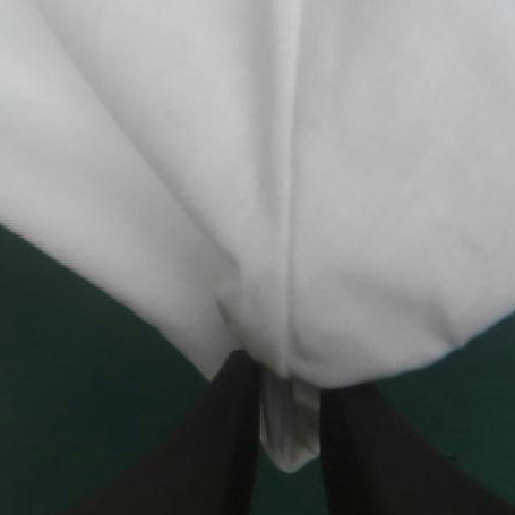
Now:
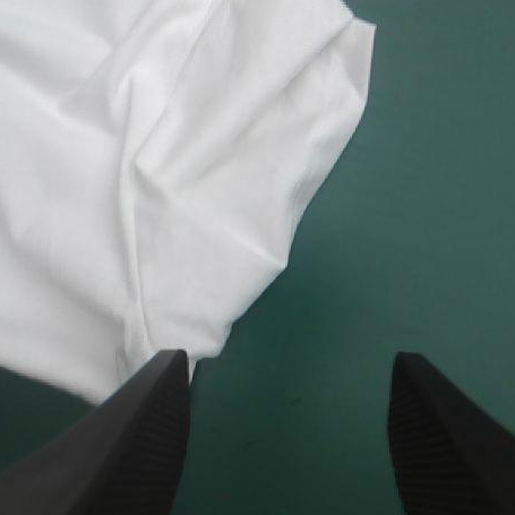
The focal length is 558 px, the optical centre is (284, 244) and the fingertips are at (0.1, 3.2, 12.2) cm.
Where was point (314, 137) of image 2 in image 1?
out of view
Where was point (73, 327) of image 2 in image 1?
[145, 206]
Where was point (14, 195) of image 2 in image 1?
out of view
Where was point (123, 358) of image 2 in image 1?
[230, 324]
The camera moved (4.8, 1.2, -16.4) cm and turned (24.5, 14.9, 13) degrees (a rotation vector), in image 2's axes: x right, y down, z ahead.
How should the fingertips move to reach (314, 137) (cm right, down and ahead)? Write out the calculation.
Same point in image 1: out of view, so can't triangulate
Depth ≈ 28.3 cm
Right of the camera = (x - centre x) × depth / focal length = (314 - 284) × 28.3 / 558 = 1.5 cm
Down from the camera = (y - centre y) × depth / focal length = (137 - 244) × 28.3 / 558 = -5.4 cm
From the fingertips = (right, down, depth) - fingertips = (1.5, -5.4, 28.3) - (0.1, 3.2, 12.2) = (1.4, -8.6, 16.1) cm
Would closing now pinch that exact spot? no
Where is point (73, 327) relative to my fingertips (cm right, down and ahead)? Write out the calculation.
Same point in image 1: (145, 206)
Lens distortion: small
Without the rotation = (145, 206) rotated by (-24.5, -14.9, -13) degrees = (-20, 523)
Parallax in y = 523 - 327 = 196 px
Pixels from centre = 523 - 244 = 279 px
Depth = (focal length × move down - pixels from centre × move ahead) / parallax = (558 × 1.2 - 279 × (-16.4)) / 196 = (669.6 - (-4575.6)) / 196 = 5245.2 / 196 = 26.8 cm
Right of the camera = (x - centre x) × depth / focal length = (73 - 284) × 26.8 / 558 = -10.1 cm
Down from the camera = (y - centre y) × depth / focal length = (327 - 244) × 26.8 / 558 = 4.0 cm
From the fingertips = (right, down, depth) - fingertips = (-10.1, 4.0, 26.8) - (0.1, 3.2, 12.2) = (-10.2, 0.8, 14.6) cm
Would closing now pinch that exact spot? no
